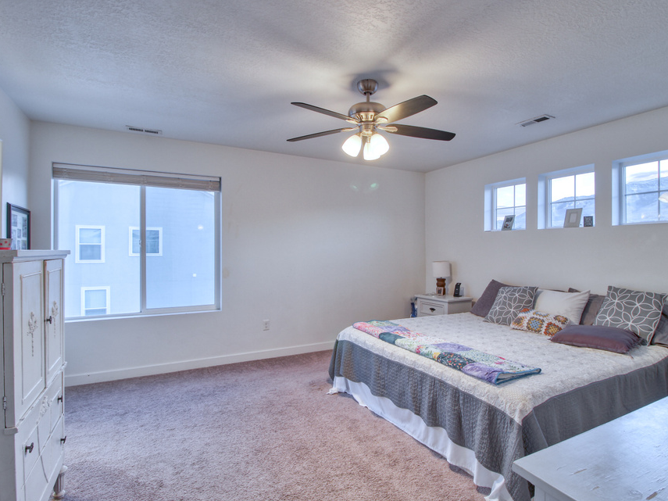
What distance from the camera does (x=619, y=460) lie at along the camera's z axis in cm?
88

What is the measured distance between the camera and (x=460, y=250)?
4.85 m

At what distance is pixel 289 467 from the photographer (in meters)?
2.23

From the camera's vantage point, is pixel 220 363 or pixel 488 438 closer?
pixel 488 438

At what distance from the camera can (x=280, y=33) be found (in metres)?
1.99

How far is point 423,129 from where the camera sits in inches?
101

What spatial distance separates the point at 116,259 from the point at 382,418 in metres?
3.02

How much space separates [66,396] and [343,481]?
2.71 meters

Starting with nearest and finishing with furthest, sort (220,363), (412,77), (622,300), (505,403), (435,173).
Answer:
1. (505,403)
2. (412,77)
3. (622,300)
4. (220,363)
5. (435,173)

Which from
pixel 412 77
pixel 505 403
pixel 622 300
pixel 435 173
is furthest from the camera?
pixel 435 173

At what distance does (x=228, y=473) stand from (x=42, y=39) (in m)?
2.63

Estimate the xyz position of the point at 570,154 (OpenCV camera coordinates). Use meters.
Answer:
(2.34, -0.95, 3.51)

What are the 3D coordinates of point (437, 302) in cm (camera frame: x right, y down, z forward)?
(132, 66, 464)

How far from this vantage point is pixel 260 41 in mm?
2078

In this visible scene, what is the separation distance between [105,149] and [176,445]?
2.84 m

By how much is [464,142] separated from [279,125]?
6.32 feet

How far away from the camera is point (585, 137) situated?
3380mm

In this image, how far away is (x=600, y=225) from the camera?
3298mm

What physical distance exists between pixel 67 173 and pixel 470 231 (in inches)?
173

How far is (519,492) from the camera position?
167cm

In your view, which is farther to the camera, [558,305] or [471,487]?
[558,305]

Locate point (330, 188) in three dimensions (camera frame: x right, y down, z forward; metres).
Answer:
(-0.03, -0.80, 4.83)
